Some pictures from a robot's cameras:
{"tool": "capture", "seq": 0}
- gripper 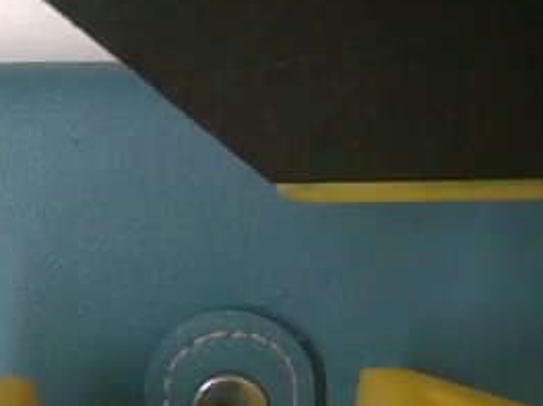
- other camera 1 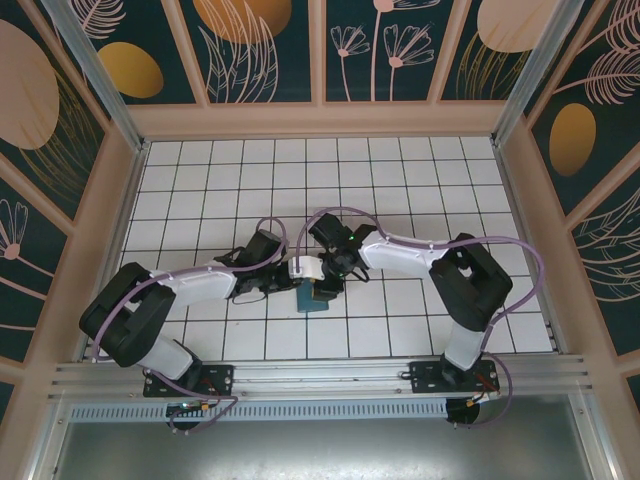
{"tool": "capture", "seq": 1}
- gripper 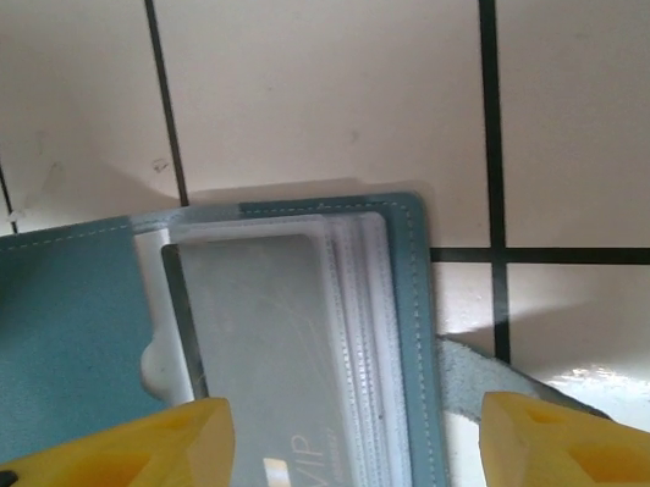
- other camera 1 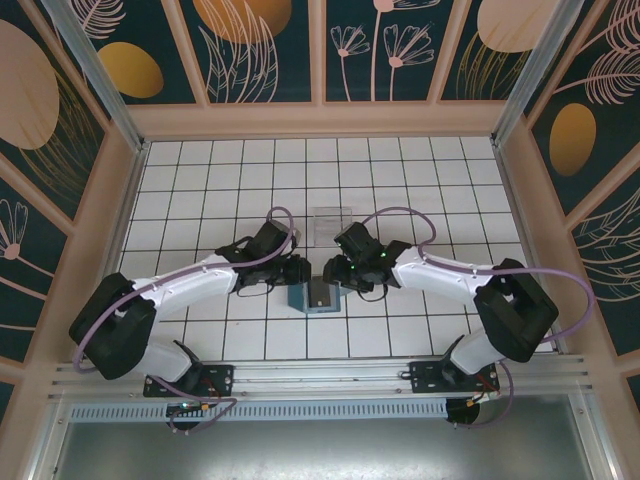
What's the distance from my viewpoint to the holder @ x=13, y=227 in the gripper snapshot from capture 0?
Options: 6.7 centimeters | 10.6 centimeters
10.6 centimeters
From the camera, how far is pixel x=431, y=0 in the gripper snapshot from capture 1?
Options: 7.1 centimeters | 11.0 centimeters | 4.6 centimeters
11.0 centimeters
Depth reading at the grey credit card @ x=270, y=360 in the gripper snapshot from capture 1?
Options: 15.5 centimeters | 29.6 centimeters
15.5 centimeters
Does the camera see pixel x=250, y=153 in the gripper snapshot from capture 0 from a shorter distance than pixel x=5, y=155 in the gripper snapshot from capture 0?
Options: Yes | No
Yes
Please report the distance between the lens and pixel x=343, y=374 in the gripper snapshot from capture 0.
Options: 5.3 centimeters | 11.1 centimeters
11.1 centimeters
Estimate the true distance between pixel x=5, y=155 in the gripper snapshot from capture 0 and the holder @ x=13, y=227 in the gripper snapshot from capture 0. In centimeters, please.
1.0 centimeters
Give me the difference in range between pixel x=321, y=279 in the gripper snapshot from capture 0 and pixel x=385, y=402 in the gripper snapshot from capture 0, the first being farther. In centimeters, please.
2.5 centimeters
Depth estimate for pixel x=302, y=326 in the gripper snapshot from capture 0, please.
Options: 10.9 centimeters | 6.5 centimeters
10.9 centimeters
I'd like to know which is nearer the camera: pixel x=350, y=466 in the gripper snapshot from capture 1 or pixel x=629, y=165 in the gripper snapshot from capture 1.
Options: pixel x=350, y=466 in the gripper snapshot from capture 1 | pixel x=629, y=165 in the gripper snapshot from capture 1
pixel x=629, y=165 in the gripper snapshot from capture 1
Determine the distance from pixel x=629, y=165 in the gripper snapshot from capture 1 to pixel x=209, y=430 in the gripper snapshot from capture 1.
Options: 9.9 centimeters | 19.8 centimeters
9.9 centimeters
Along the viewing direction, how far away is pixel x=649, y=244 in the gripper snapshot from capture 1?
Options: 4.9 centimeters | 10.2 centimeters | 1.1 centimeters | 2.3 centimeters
10.2 centimeters
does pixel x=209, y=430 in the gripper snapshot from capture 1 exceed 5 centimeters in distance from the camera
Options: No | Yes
Yes
